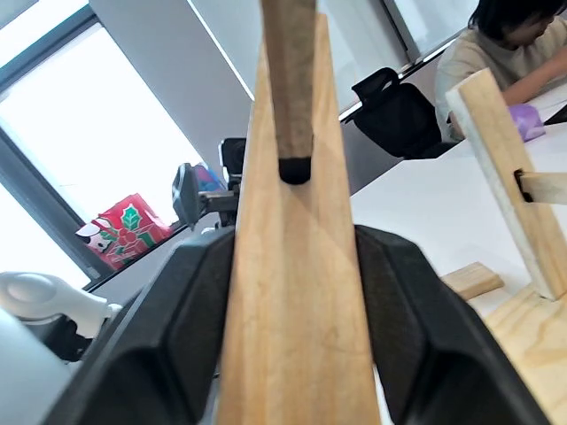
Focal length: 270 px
lens-to-leg at (x=298, y=291) distance	3.1 inches
lens-to-spot at pixel (x=230, y=351) distance	2.9 inches
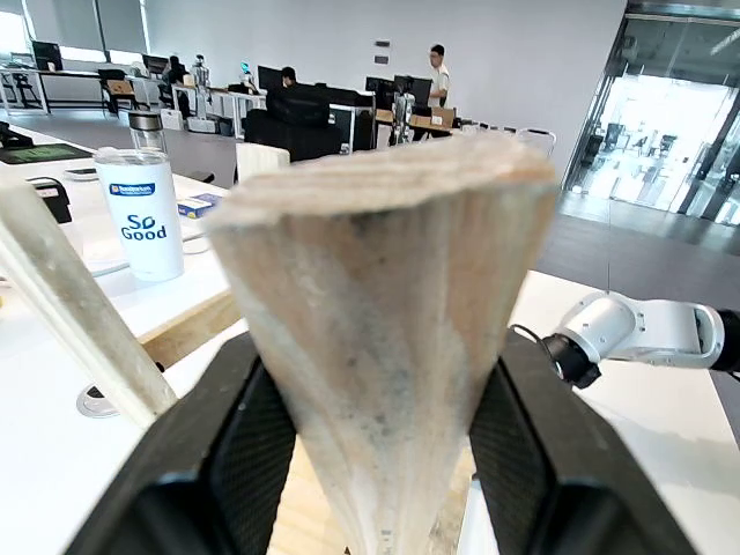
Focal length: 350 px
lens-to-spot at pixel (x=86, y=415) distance	12.2 inches
lens-to-spot at pixel (x=346, y=431) distance	2.9 inches
